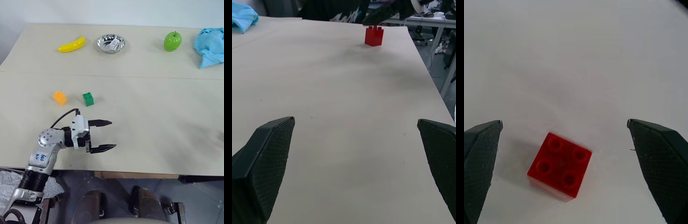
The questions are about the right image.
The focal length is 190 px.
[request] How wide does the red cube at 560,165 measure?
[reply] 3.2 cm.
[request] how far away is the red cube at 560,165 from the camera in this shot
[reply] 11.4 cm.
